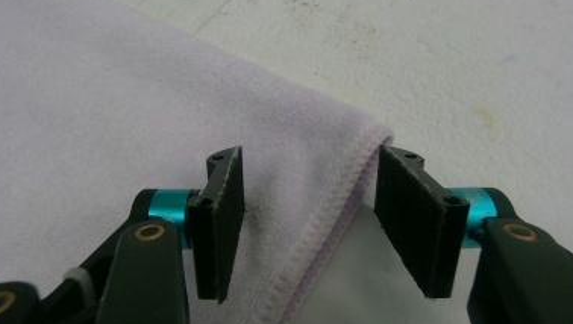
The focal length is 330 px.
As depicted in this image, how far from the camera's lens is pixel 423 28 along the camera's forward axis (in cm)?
14.7

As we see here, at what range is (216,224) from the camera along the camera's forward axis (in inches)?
2.68

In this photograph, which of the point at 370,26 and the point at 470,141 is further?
the point at 370,26

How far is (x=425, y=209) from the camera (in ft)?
0.237

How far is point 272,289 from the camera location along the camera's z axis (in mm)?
84

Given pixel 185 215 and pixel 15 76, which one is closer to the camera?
pixel 185 215

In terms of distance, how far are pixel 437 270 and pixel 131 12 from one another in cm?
17.4

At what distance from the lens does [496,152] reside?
11.8cm

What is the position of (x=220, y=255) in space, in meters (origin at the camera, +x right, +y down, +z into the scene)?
(-0.014, 0.020, 0.071)

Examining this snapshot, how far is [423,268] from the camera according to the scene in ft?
0.235

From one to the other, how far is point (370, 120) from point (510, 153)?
0.173 feet

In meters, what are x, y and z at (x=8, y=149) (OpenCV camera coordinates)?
(-0.107, -0.005, 0.123)

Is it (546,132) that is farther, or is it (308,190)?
(546,132)

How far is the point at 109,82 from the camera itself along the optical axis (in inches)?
5.23

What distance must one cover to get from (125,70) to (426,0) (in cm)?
14.0

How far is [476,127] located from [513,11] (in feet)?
0.226

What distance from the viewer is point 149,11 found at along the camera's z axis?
161 millimetres

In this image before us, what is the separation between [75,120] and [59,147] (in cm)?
1.3

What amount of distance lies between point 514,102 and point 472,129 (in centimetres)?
2.2

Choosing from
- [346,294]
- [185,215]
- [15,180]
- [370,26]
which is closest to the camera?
[185,215]

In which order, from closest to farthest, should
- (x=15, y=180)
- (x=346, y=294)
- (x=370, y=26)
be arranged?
(x=346, y=294) < (x=15, y=180) < (x=370, y=26)

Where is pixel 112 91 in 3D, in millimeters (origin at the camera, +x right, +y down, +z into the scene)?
(-70, -28, 129)

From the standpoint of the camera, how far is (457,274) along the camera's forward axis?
96 millimetres
